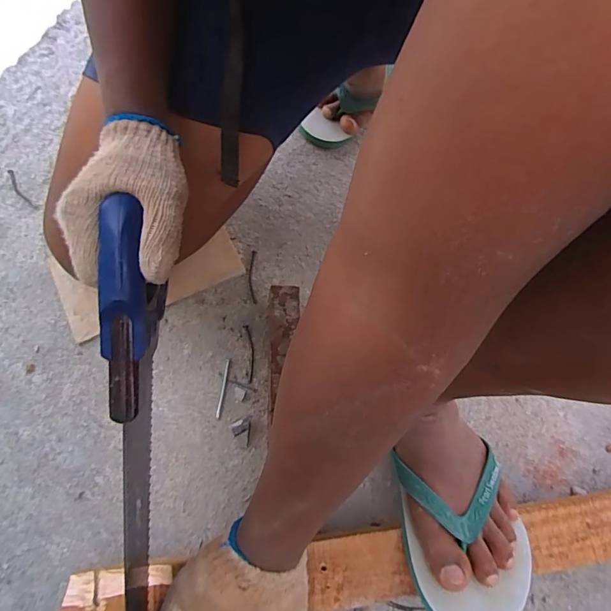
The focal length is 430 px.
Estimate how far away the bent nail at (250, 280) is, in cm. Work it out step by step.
Opposite edges: (253, 250), (253, 303)
Physical size ≈ 7.3 cm
Size in pixels = 303 − 250 = 53 px
Distance = focal length × physical size / size in pixels = 430 × 7.3 / 53 = 59.2 cm
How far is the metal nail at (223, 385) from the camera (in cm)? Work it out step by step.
Opposite edges: (229, 359), (217, 419)
Physical size ≈ 7.7 cm
Size in pixels = √((229 − 217)² + (419 − 359)²) = 61 px
Distance = focal length × physical size / size in pixels = 430 × 7.7 / 61 = 54.3 cm
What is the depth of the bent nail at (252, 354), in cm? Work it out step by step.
Opposite edges: (247, 324), (251, 384)
Physical size ≈ 7.7 cm
Size in pixels = √((251 − 247)² + (384 − 324)²) = 60 px
Distance = focal length × physical size / size in pixels = 430 × 7.7 / 60 = 55.2 cm
